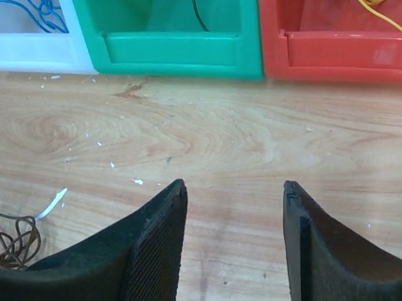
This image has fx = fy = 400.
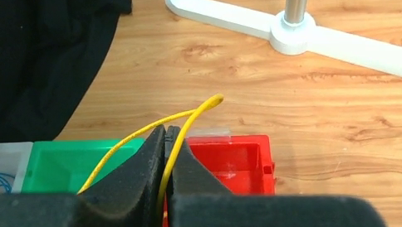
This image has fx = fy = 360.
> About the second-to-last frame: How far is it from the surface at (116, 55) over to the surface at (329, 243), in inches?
8.7
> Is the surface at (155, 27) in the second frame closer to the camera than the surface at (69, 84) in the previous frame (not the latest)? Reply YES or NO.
NO
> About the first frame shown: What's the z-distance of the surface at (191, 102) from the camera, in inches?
11.3
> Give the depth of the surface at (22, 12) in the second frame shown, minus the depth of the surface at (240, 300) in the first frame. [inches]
7.7
